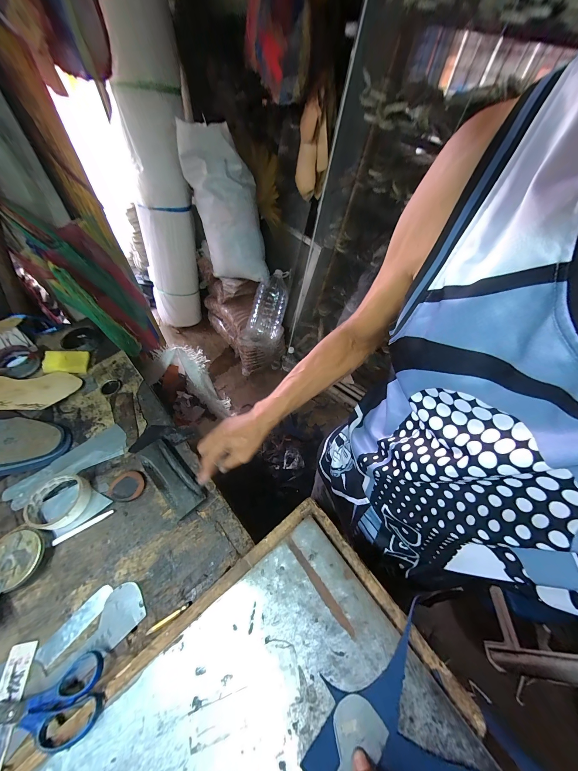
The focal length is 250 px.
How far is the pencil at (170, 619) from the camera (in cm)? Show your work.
Opposite edges: (145, 635), (191, 603)
Physical size across the line of sight ≈ 7.8 cm
Size in the image = √((191 - 145)² + (635 - 603)²) = 56 px
Depth = focal length × physical size / size in the image = 250 × 7.8 / 56 = 34.8 cm
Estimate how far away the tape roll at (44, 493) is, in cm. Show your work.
Opposite edges: (29, 527), (86, 479)
Physical size across the line of sight ≈ 12.4 cm
Size in the image = √((86 - 29)² + (527 - 479)²) = 75 px
Depth = focal length × physical size / size in the image = 250 × 12.4 / 75 = 41.3 cm
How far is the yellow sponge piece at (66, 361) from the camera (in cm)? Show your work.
Opposite edges: (42, 361), (89, 362)
Physical size across the line of sight ≈ 11.3 cm
Size in the image = √((89 - 42)² + (362 - 361)²) = 47 px
Depth = focal length × physical size / size in the image = 250 × 11.3 / 47 = 60.1 cm
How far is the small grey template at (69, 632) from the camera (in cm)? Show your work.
Opposite edges: (112, 588), (38, 663)
Physical size across the line of sight ≈ 14.6 cm
Size in the image = √((112 - 38)² + (663 - 588)²) = 105 px
Depth = focal length × physical size / size in the image = 250 × 14.6 / 105 = 34.8 cm
